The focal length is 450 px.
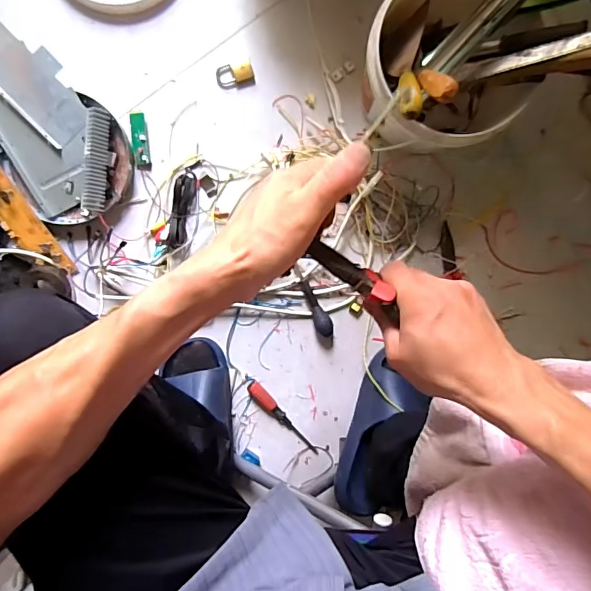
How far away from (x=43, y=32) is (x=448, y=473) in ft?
2.683

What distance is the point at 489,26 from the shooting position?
1.892ft

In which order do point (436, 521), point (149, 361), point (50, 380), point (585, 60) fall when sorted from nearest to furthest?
point (50, 380) → point (149, 361) → point (436, 521) → point (585, 60)

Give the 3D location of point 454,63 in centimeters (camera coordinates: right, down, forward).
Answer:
(21.6, -31.6, 61.5)

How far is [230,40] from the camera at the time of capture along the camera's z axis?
0.722m

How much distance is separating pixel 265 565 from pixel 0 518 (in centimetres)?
22.8

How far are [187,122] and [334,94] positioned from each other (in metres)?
0.243

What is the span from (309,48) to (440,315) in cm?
58.0

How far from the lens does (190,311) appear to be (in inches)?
12.16

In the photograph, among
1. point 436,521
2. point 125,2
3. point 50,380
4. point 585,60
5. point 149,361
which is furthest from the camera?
point 125,2

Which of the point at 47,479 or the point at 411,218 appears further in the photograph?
the point at 411,218

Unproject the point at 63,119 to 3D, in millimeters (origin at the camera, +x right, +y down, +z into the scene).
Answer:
(-358, -270, 694)

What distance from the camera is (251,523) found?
0.433 m

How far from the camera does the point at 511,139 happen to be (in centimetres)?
74.3

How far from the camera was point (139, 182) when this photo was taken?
0.732 meters

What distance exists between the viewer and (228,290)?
311mm

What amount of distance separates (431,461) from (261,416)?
33.0cm

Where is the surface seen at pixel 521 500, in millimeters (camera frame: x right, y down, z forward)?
(180, 163, 363)

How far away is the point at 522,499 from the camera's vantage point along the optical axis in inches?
14.29

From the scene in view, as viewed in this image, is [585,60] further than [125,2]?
No

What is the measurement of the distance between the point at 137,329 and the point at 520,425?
0.863 feet

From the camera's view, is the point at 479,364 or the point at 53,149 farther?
the point at 53,149

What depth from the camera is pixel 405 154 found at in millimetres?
745
